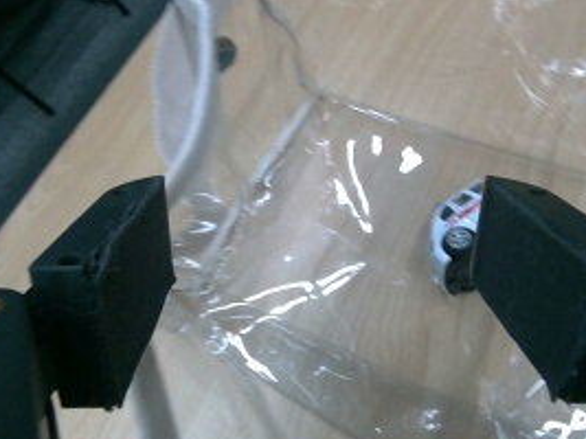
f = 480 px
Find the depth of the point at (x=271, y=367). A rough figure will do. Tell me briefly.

The point at (x=271, y=367) sits about 28 cm away.

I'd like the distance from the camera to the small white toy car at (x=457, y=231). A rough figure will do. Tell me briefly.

It's roughly 25 cm from the lens.

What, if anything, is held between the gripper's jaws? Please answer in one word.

Nothing

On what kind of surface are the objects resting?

A light wooden surface

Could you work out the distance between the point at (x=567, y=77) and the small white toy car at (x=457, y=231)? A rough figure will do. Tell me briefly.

16 cm or so.

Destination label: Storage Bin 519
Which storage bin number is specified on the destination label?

Storage Bin 519

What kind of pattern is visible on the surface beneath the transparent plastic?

Wood grain

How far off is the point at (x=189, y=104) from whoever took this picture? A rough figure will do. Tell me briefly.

I'd say 20 cm.

